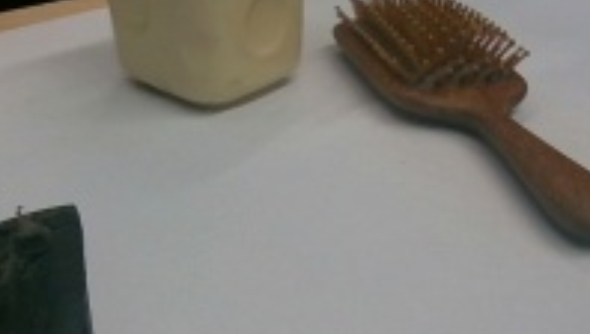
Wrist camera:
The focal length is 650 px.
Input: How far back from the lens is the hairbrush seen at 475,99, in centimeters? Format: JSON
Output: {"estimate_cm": 32.4}
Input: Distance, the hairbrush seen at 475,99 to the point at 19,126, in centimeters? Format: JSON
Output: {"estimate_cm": 22.5}
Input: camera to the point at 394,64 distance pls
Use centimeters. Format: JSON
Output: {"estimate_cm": 34.6}
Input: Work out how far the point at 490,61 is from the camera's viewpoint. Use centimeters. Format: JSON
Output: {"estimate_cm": 34.6}
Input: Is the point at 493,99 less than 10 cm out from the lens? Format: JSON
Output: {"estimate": false}
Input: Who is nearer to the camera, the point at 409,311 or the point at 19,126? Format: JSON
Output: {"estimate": "point at 409,311"}
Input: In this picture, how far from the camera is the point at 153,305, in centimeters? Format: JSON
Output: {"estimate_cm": 21.8}
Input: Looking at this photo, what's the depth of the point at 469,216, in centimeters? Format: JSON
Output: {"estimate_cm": 26.5}
